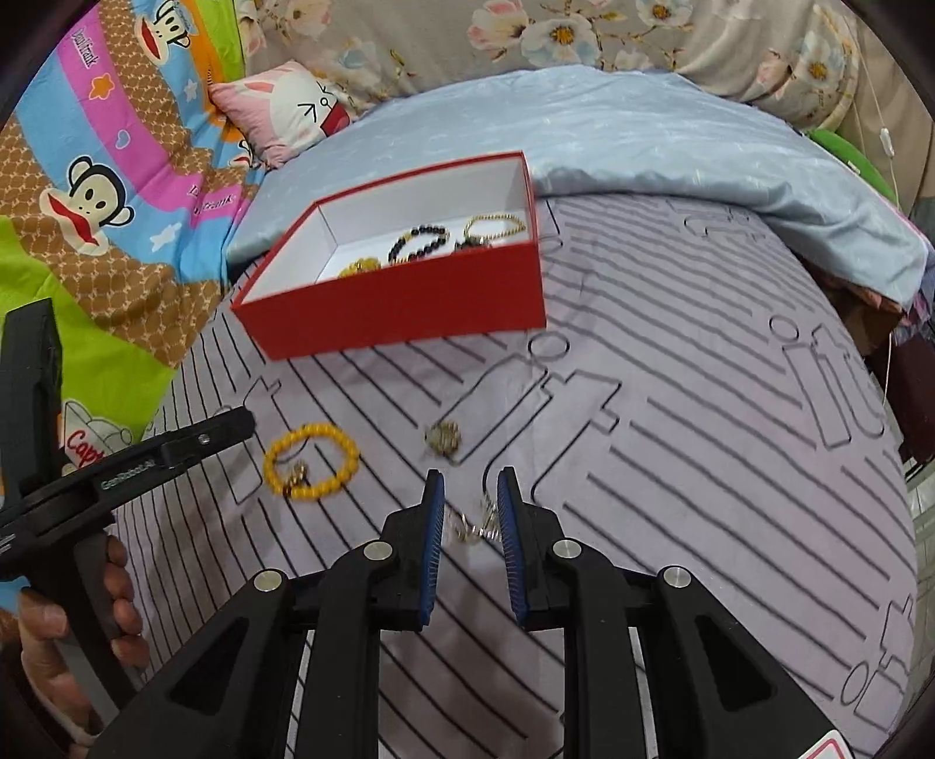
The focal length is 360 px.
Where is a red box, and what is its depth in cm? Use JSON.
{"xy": [404, 310], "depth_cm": 22.4}
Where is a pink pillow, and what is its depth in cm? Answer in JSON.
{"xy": [287, 111], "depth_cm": 64.1}
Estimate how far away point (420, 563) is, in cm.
7.7
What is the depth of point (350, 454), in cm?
20.3
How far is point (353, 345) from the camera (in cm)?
25.8
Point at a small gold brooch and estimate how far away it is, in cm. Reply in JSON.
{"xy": [443, 438], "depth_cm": 19.4}
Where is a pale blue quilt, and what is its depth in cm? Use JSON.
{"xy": [643, 135], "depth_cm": 35.9}
